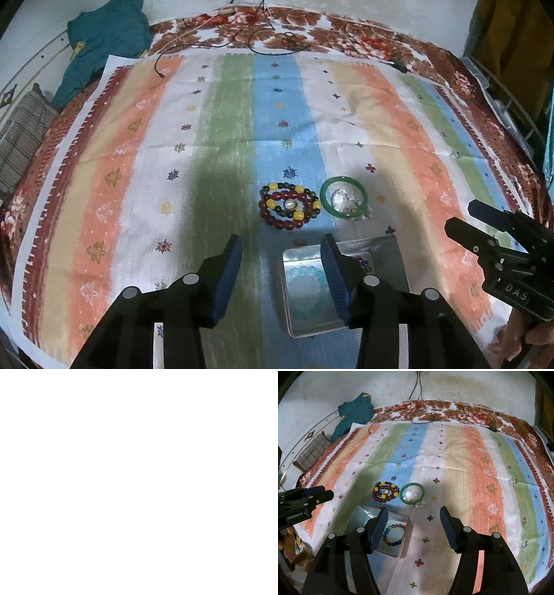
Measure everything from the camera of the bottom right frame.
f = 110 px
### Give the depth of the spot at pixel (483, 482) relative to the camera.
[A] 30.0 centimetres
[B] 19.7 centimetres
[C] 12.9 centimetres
A

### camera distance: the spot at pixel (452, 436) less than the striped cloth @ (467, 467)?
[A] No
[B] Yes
A

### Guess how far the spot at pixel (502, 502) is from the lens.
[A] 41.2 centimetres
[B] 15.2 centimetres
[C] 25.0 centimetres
C

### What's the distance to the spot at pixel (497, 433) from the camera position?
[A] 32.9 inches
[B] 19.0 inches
B

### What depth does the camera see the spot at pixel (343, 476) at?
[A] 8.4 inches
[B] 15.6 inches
B

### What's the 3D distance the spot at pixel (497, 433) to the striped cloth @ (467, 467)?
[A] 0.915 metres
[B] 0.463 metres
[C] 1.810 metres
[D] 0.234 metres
B

